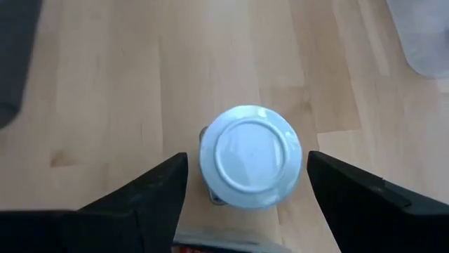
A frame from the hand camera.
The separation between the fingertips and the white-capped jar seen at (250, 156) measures 13 mm.
